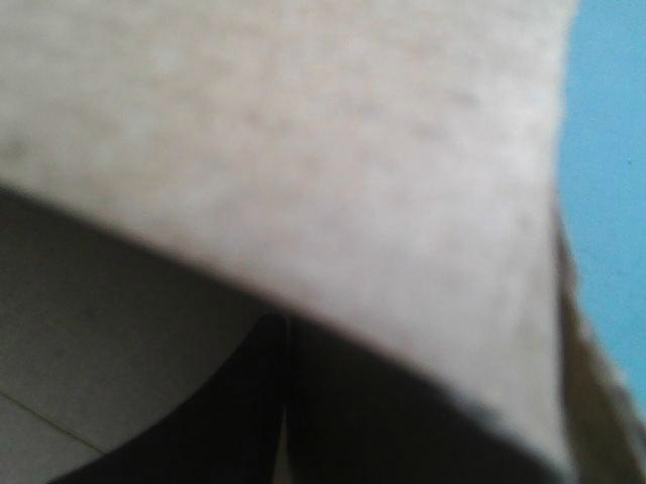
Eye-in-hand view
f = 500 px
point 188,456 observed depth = 6.4 cm
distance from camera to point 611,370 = 21.4 cm
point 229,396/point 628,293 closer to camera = point 229,396
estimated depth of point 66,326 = 21.2 cm
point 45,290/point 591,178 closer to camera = point 45,290
